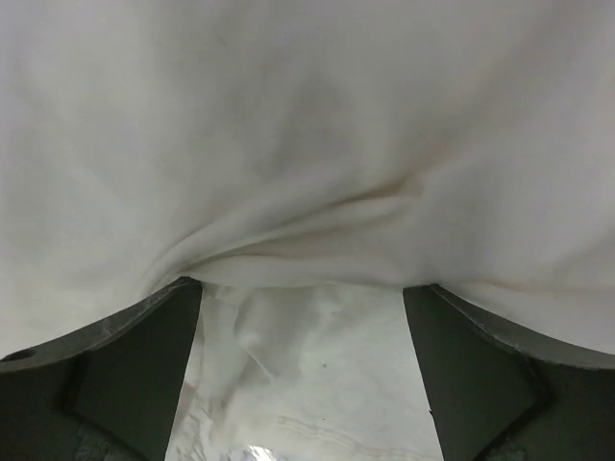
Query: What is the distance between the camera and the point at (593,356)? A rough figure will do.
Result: 3 inches.
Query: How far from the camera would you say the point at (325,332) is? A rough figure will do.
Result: 6 inches.
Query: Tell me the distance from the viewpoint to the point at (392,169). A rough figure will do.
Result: 5 inches.
